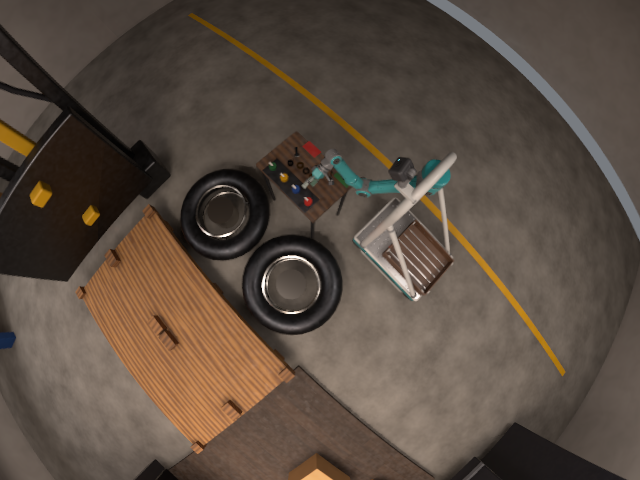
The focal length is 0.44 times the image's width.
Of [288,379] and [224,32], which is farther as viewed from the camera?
[224,32]

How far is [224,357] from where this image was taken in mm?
2240

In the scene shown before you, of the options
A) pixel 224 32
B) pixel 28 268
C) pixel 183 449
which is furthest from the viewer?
pixel 224 32

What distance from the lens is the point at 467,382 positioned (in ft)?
8.127

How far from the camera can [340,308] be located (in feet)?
8.493

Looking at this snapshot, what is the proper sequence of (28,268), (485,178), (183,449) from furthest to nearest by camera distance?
(485,178) → (183,449) → (28,268)

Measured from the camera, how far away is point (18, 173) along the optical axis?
3.719ft

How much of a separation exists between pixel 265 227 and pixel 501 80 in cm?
408.1

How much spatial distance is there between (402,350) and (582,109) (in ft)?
16.784

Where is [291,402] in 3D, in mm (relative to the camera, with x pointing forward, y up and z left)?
(2353, -1528, 268)

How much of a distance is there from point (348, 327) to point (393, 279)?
0.619 meters

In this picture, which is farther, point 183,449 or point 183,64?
point 183,64

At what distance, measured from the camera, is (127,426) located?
2234 mm

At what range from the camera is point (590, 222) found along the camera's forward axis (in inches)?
113.52

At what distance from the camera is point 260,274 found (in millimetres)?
2446

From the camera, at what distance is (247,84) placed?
3006mm

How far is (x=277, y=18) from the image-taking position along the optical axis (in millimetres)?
3265

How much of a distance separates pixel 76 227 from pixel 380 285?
2979 millimetres

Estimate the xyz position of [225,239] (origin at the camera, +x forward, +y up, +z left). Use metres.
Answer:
(2.511, 0.005, 0.871)

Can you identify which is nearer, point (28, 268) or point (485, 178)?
point (28, 268)

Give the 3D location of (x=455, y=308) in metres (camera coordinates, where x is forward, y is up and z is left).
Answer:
(2.618, -0.702, -1.389)

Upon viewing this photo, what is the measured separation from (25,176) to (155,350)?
1.885 meters

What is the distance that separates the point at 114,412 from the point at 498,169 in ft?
17.934
